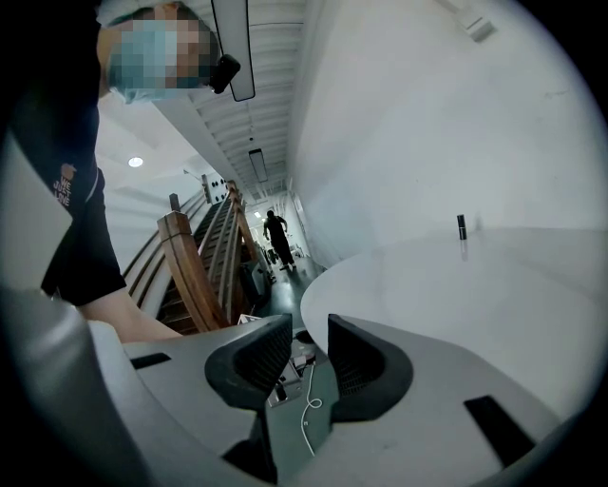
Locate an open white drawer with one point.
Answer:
Open white drawer not visible
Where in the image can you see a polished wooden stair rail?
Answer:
column 189, row 266
